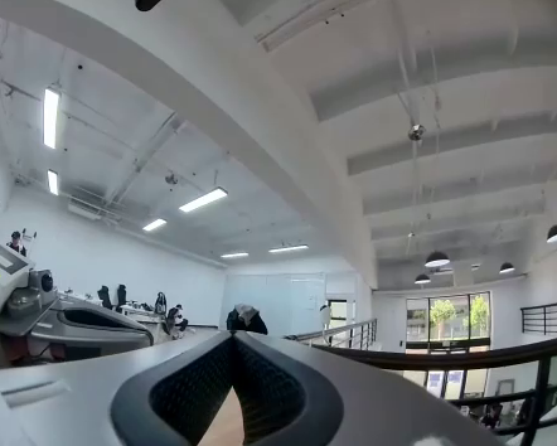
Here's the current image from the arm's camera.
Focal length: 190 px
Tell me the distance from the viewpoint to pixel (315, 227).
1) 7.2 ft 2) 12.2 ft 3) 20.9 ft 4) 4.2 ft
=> 1
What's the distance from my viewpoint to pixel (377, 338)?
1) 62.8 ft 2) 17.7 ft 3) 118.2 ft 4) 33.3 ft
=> 2
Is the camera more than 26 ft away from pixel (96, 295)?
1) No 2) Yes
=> 1
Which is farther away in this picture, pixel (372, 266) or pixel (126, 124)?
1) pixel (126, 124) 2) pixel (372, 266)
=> 2
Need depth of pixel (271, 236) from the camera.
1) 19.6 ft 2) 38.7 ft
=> 1
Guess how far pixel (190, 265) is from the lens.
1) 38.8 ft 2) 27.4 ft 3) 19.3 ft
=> 3
